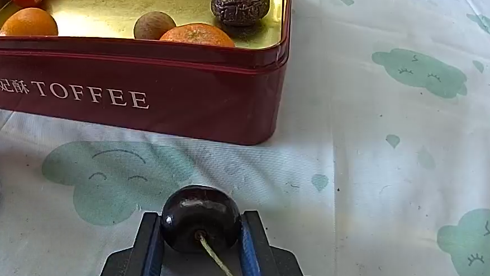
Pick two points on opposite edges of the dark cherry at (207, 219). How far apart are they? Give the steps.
Actual size ≈ 2.6 cm
Edge pixels: (161, 219), (239, 219)
Size in pixels = 239 − 161 = 78 px
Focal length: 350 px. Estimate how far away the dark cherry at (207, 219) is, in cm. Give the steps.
Depth = focal length × actual size / size in pixels = 350 × 2.6 / 78 = 11.7 cm
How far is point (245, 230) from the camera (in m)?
0.11
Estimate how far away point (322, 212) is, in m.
0.13
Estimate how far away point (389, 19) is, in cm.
22.7
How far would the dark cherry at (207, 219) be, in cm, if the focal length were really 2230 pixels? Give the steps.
Depth = focal length × actual size / size in pixels = 2230 × 2.6 / 78 = 74.3 cm
